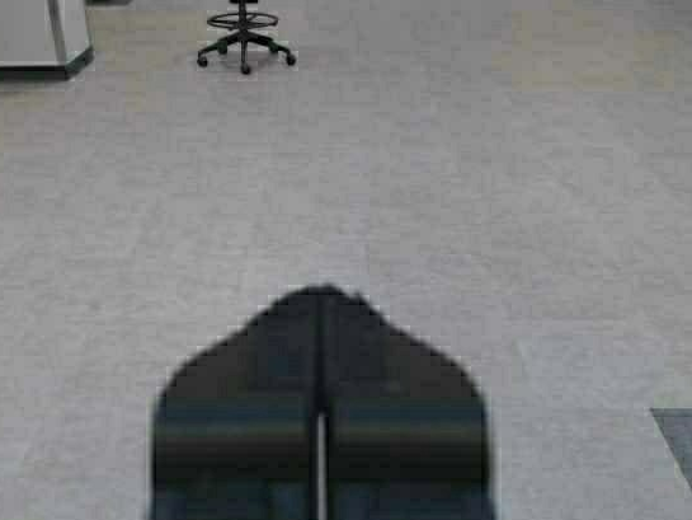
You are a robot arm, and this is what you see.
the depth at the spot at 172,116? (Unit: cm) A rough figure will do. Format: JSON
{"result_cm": 427}

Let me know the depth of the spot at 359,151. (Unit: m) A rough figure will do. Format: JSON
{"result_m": 3.75}

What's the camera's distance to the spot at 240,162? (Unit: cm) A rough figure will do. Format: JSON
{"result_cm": 365}

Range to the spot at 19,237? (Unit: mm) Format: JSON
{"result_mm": 3006}

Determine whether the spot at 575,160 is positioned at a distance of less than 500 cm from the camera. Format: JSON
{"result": true}

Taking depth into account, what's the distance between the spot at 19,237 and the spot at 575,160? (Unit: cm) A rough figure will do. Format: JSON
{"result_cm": 225}

